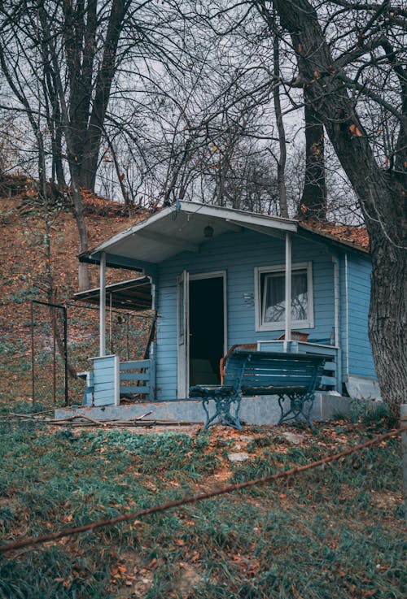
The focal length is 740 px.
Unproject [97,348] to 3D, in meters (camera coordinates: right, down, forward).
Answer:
(-3.11, 1.43, 21.80)

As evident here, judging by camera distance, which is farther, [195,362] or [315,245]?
[195,362]

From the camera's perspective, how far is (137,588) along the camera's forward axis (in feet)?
16.1

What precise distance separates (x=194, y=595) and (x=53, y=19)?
9630mm

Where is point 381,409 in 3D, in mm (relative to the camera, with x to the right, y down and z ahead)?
(2338, 1445, 9773)

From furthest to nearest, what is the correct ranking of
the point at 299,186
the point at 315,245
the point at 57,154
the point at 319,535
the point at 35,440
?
the point at 299,186
the point at 57,154
the point at 315,245
the point at 35,440
the point at 319,535

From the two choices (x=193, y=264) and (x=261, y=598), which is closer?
(x=261, y=598)

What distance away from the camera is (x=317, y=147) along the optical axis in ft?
67.4

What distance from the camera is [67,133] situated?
20344mm

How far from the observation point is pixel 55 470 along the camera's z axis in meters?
7.18

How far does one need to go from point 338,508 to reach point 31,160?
14824 millimetres

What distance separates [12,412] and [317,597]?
10.4 meters

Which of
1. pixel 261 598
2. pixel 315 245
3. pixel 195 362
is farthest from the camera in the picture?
pixel 195 362

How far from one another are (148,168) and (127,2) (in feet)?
39.7

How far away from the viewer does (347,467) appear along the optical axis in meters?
7.75

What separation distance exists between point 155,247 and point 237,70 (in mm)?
4296

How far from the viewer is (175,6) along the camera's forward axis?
12703mm

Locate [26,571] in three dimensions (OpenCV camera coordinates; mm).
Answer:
(-1149, 1770, 4824)

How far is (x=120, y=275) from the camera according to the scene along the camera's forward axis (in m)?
27.4

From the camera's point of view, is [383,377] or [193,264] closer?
[383,377]

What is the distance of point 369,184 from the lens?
10.0 meters

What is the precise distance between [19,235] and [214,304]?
1460 centimetres

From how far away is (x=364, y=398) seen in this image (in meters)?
12.1
